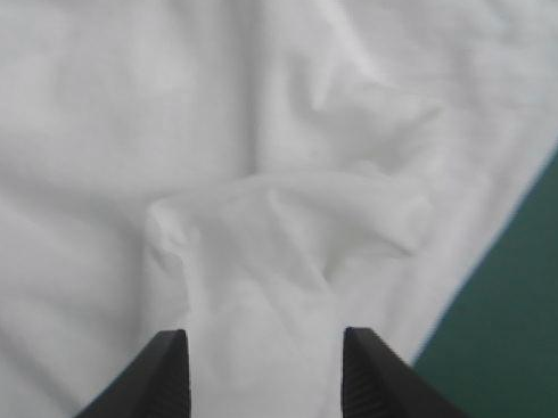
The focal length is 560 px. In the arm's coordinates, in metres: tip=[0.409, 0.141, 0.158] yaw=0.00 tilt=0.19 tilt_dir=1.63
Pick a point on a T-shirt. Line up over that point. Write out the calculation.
T-shirt: at (265, 237)
Going straight down, the gripper lands at: (259, 275)
Gap right in the image ≈ 0.002 m
Gap up in the image ≈ 0.014 m
Image right, in the arm's axes = (cos(yaw), sin(yaw)) = (cos(0.00), sin(0.00)) = (1.000, 0.000)
Image up, in the arm's axes = (-sin(yaw), cos(yaw)) = (0.000, 1.000)
Move = gap right · image right + gap up · image up = 0.002 · (1.000, 0.000) + 0.014 · (0.000, 1.000) = (0.002, 0.014) m
New position = tip + move = (0.409, 0.141) + (0.002, 0.014) = (0.411, 0.155) m
Distance to move = √(0.002² + 0.014²) = 0.014 m
Lined up before moving (within 0.02 m)? 0.014 < 0.02, so yes
